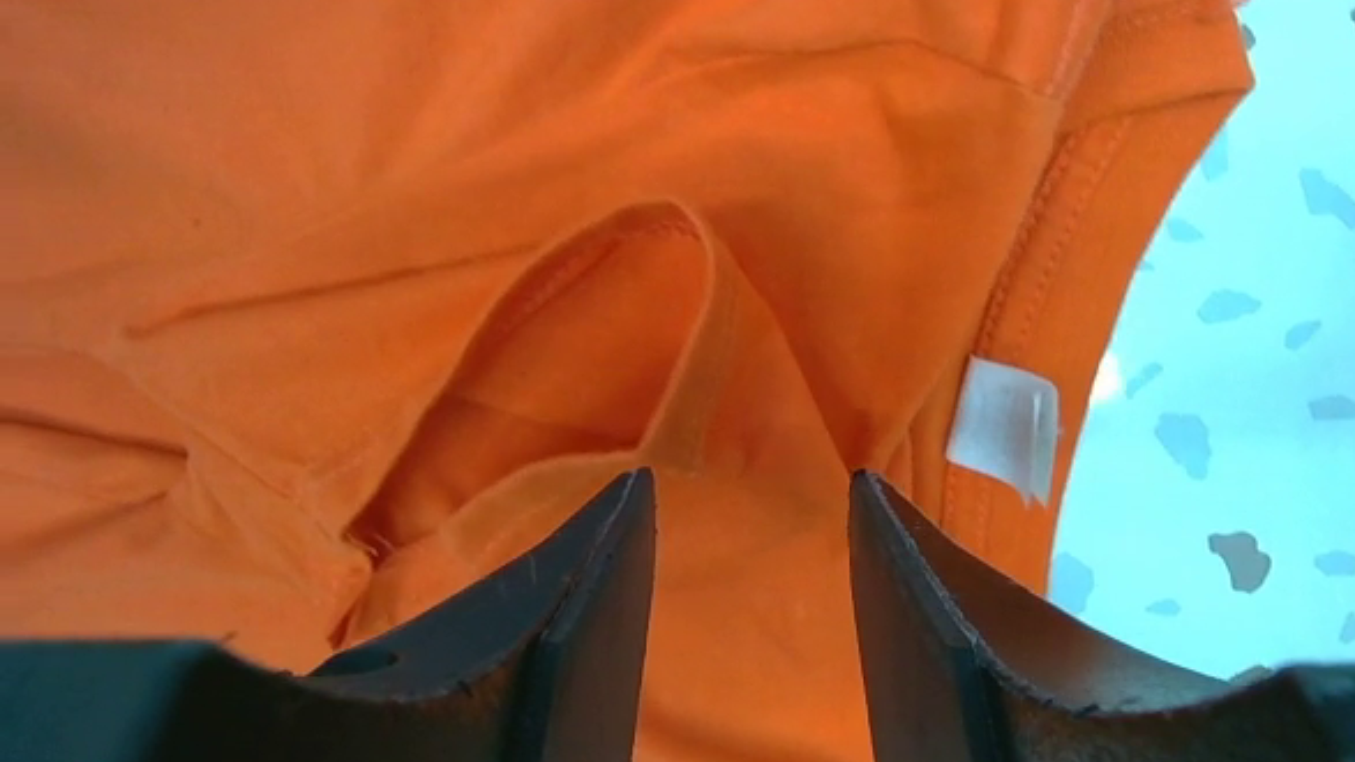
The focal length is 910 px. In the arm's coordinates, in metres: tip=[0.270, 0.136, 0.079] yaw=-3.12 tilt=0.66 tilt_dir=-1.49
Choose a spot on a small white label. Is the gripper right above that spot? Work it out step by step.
Small white label: at (1002, 439)
Spot straight below the gripper: (761, 428)
Gap right in the image: about 0.054 m
Gap up in the image: about -0.006 m
Image right, in the arm's axes = (cos(yaw), sin(yaw)) = (cos(-3.12), sin(-3.12)) = (-1.000, -0.022)
Image up, in the arm's axes = (-sin(yaw), cos(yaw)) = (0.022, -1.000)
Move = gap right * image right + gap up * image up = 0.054 * (-1.000, -0.022) + (-0.006) * (0.022, -1.000) = (-0.054, 0.005) m
Target = tip + move = (0.270, 0.136) + (-0.054, 0.005) = (0.216, 0.141) m
Length of the move = sqrt((-0.054)^2 + 0.005^2) = 0.054 m
Lined up (within 0.02 m)? 0.054 >= 0.02, so no
